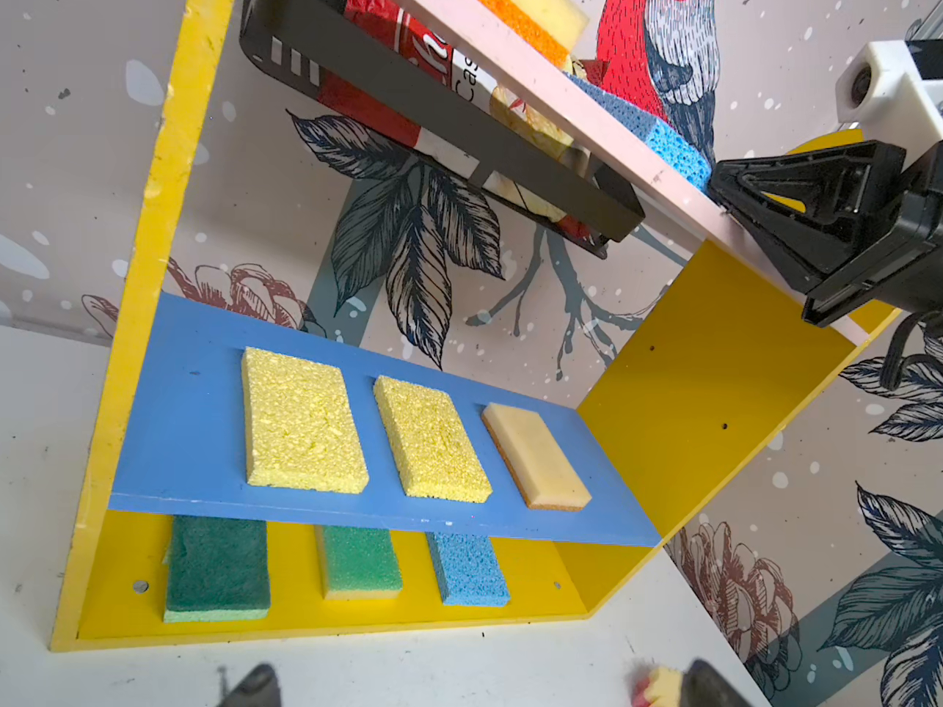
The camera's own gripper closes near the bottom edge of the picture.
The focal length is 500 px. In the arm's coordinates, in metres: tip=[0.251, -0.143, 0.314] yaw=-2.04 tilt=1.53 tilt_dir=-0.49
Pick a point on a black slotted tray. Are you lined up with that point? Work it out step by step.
Black slotted tray: pixel (431, 116)
Going straight down, the gripper lands: below the image
Error right in the image ≈ -0.073 m
Error up in the image ≈ 0.390 m
Image right, in the arm's axes = (cos(yaw), sin(yaw)) = (cos(-2.04), sin(-2.04)) = (-0.452, -0.892)
Image up, in the arm's axes = (-sin(yaw), cos(yaw)) = (0.892, -0.452)
Move = error right * image right + error up * image up = -0.073 * (-0.452, -0.892) + 0.390 * (0.892, -0.452) = (0.381, -0.111) m
Goal = tip + move = (0.251, -0.143) + (0.381, -0.111) = (0.632, -0.254) m
Distance to move = sqrt(0.381^2 + (-0.111)^2) = 0.397 m
Lined up (within 0.02 m)? 0.397 >= 0.02, so no
